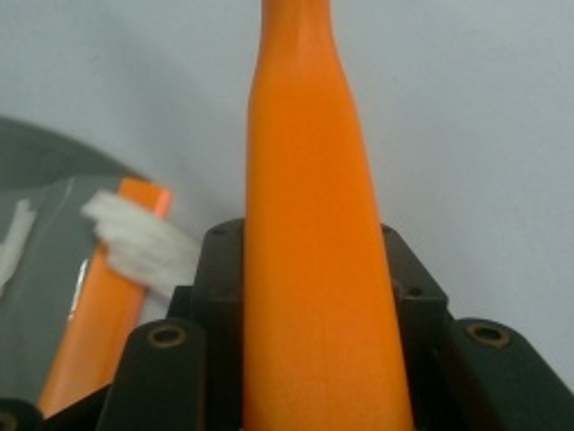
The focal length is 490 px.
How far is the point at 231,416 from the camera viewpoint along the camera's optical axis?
0.256ft

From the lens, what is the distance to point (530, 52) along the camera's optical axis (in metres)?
0.218

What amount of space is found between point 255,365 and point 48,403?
0.068 metres

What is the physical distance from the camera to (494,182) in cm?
17.7

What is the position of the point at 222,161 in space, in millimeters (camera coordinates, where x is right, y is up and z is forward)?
(-24, 19, 175)

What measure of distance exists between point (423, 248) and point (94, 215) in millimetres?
107

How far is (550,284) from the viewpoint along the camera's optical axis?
0.155m

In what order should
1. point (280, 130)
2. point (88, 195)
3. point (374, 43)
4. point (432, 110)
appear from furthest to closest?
point (374, 43)
point (432, 110)
point (88, 195)
point (280, 130)

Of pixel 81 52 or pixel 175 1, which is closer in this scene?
pixel 81 52

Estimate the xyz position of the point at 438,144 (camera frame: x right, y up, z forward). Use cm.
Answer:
(5.6, 2.6, 18.5)

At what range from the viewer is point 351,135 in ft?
0.311

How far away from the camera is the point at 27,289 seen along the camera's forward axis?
143 millimetres

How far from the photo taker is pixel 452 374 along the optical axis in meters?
0.069

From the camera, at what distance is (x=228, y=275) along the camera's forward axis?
86 mm

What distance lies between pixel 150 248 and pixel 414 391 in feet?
0.313

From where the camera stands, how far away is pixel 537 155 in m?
0.185

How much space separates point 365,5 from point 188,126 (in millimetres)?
107

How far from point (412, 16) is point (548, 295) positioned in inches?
5.47

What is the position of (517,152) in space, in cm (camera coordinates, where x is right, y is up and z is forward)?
(8.4, 2.3, 18.5)

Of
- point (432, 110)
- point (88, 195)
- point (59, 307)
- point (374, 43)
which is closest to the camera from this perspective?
point (59, 307)

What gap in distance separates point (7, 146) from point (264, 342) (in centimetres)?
14.6

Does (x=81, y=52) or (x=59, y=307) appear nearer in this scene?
(x=59, y=307)

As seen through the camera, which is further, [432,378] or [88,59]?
[88,59]
